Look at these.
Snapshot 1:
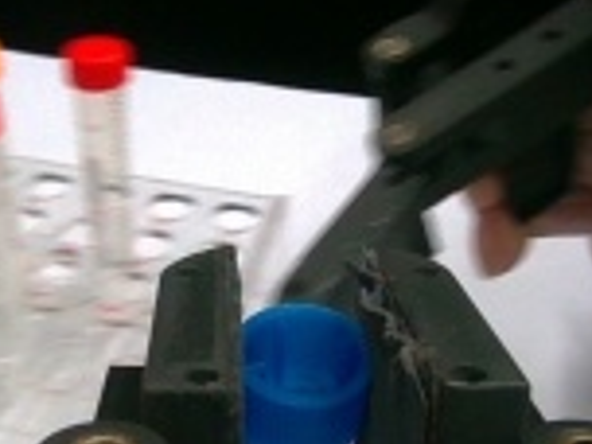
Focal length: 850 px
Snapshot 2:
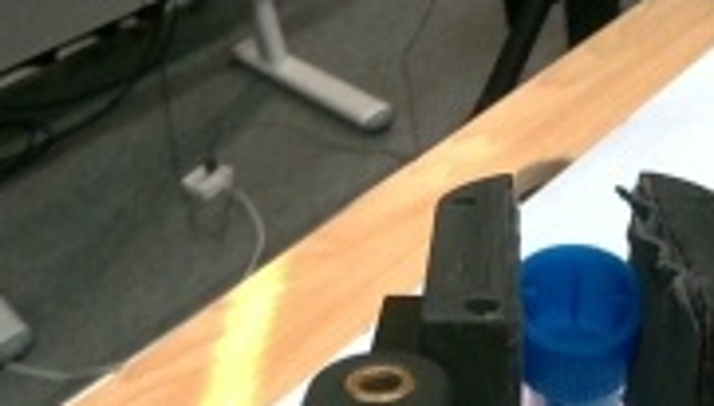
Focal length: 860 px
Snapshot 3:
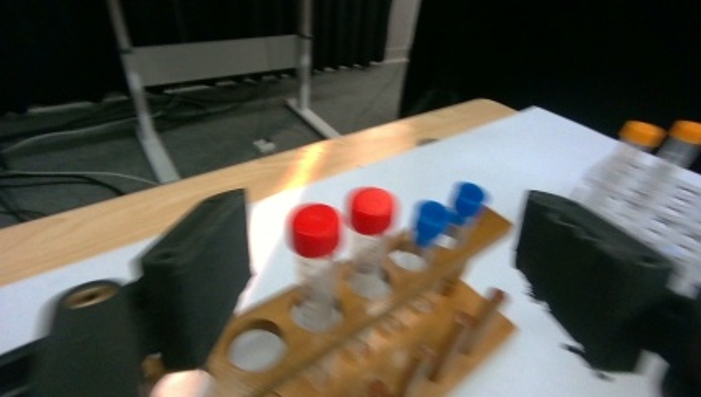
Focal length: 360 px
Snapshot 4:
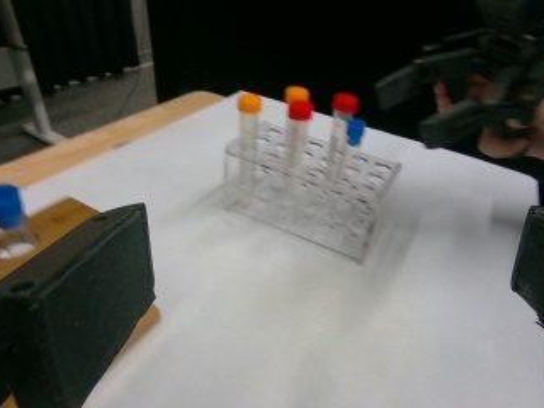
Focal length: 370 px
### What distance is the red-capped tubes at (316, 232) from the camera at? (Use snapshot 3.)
Roughly 5.1 in.

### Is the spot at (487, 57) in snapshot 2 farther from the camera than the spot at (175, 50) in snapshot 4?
Yes.

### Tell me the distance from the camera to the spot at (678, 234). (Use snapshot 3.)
Roughly 10.9 in.

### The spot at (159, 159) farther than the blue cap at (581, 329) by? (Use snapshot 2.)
Roughly 65.3 in.

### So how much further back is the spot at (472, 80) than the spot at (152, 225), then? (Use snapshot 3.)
Roughly 43.2 in.

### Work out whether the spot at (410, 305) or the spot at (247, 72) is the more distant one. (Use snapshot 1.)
The spot at (247, 72).

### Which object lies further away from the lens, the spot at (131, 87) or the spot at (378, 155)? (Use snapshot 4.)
The spot at (131, 87).

